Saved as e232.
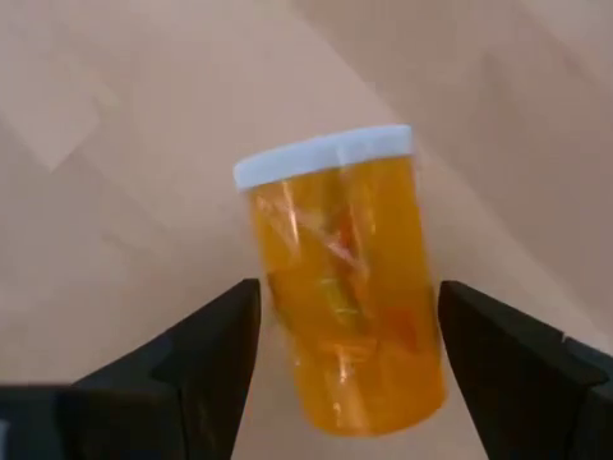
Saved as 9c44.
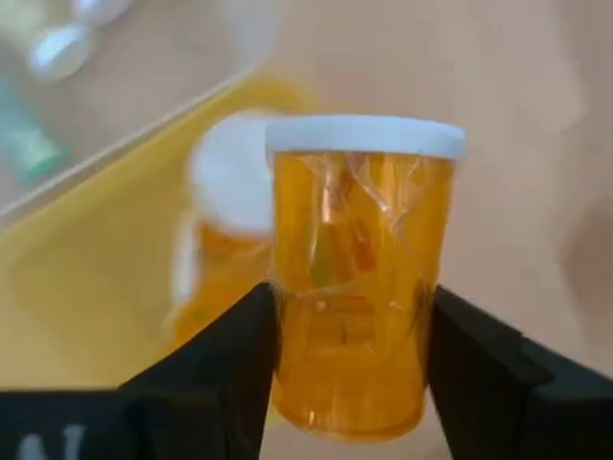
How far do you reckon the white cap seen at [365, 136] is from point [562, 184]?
219 mm
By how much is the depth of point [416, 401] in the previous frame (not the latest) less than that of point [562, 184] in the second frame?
149 mm
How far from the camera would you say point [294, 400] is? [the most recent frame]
85 mm
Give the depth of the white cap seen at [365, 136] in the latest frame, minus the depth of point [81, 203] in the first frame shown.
-52 mm
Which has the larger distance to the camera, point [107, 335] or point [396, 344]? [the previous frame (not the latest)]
Point [107, 335]
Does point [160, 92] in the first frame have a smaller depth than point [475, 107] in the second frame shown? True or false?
True
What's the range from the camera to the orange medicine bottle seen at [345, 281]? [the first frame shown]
90 mm
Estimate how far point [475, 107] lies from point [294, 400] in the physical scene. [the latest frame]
197 mm
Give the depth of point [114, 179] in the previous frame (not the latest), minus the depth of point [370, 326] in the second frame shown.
46 mm
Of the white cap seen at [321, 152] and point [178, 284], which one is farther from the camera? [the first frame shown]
Point [178, 284]
